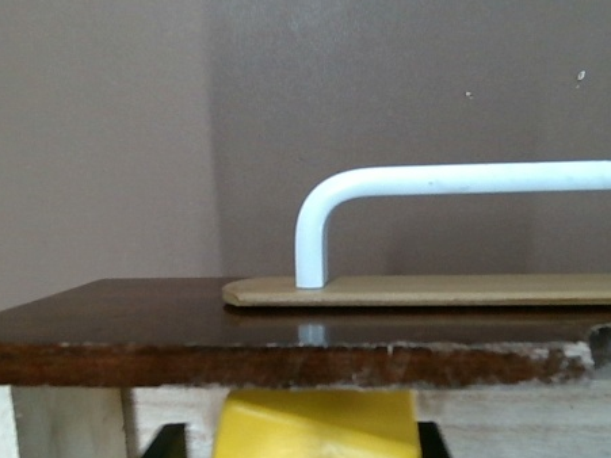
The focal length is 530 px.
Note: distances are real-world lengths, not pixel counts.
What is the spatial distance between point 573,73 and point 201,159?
0.628 ft

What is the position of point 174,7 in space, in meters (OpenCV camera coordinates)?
(-0.066, -0.112, 0.274)

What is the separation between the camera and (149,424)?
0.179 m

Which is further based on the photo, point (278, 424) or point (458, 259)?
point (458, 259)

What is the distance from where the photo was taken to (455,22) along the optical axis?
0.832ft

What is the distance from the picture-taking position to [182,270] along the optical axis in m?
0.292

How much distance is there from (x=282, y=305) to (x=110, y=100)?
0.664ft

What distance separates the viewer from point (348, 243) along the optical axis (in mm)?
277

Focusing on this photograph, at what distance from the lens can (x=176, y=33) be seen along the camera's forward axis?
0.903 feet

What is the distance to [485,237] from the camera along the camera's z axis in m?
0.266

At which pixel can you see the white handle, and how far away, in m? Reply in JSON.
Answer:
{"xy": [492, 189], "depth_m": 0.127}

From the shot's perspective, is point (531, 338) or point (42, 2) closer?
point (531, 338)

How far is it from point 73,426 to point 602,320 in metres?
0.143

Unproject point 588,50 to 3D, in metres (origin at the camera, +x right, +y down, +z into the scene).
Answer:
(0.136, -0.085, 0.246)

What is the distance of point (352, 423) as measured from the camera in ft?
0.404

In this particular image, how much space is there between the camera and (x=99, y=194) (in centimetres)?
29.3

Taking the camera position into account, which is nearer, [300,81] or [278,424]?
[278,424]

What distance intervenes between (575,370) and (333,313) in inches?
2.08
